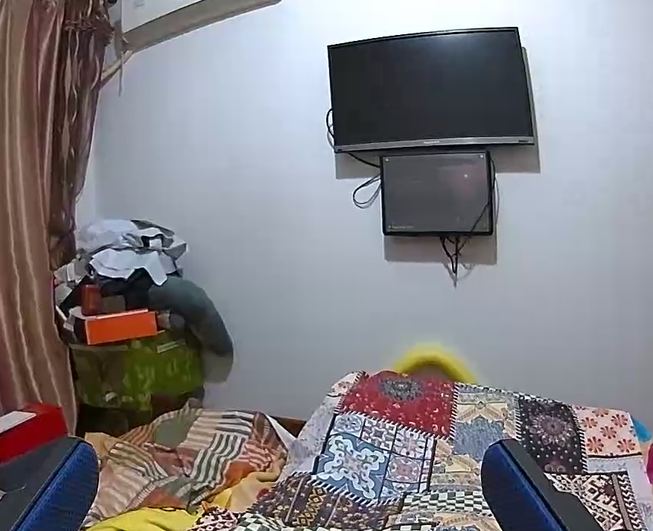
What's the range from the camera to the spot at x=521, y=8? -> ~143cm.
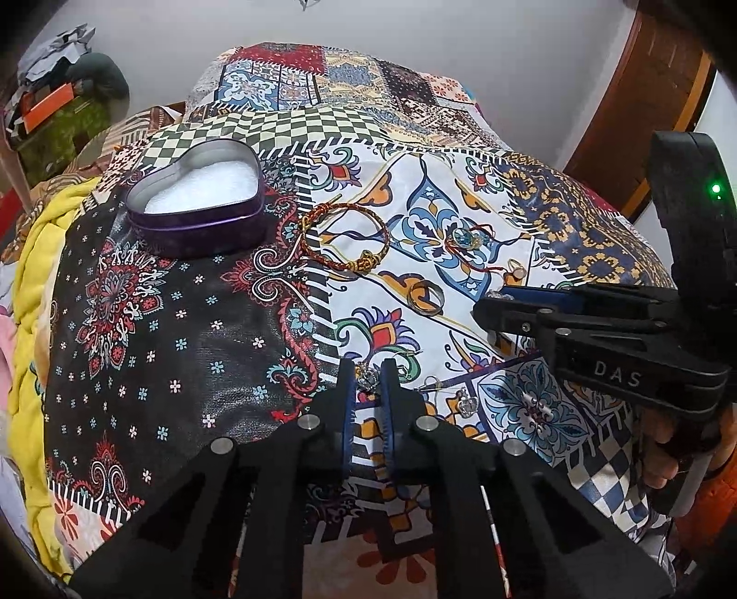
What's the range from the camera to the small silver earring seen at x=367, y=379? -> ~13cm.
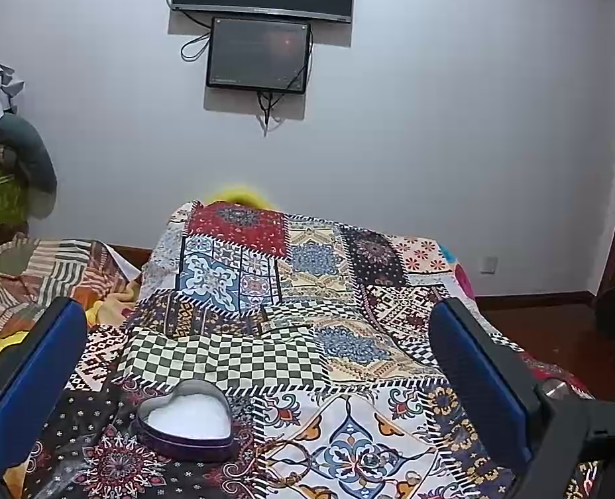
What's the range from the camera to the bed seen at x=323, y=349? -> ~56cm.
